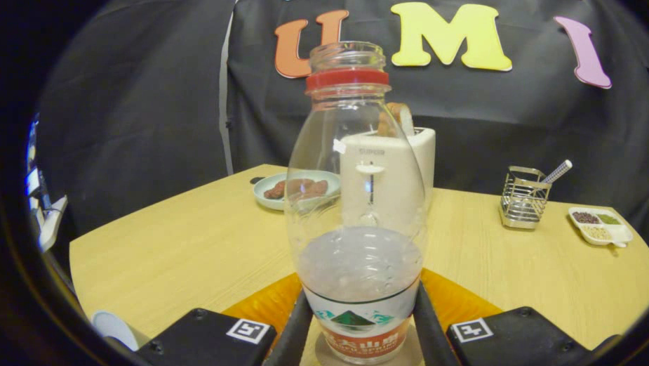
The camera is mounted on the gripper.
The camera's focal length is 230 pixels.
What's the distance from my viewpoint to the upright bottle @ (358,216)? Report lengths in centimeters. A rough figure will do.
The depth of the upright bottle @ (358,216) is 9 cm.

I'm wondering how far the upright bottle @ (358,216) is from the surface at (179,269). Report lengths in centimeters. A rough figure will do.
From the surface at (179,269) to the upright bottle @ (358,216) it is 33 cm.

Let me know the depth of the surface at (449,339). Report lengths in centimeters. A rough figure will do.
The distance between the lens and the surface at (449,339) is 6 cm.

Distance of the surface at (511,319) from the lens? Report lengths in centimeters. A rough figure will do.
The distance from the camera to the surface at (511,319) is 5 cm.

